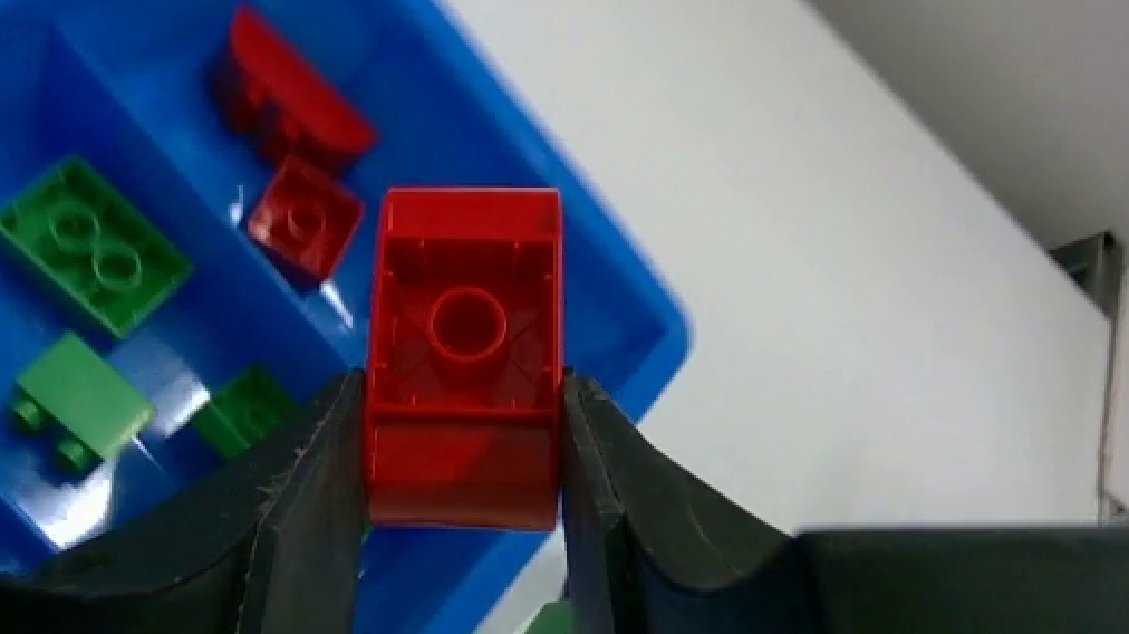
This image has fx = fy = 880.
<question>The red lego seen at (462, 360) — how wide is it in reality?</question>
<answer>31 mm.</answer>
<question>Ignore everything else; how wide is the green brick seen at (72, 228)?</question>
<answer>33 mm.</answer>
<question>Please, the length of the red lego seen at (462, 360)?</question>
<answer>57 mm.</answer>
<question>What length does the green brick seen at (72, 228) have?</question>
<answer>49 mm.</answer>
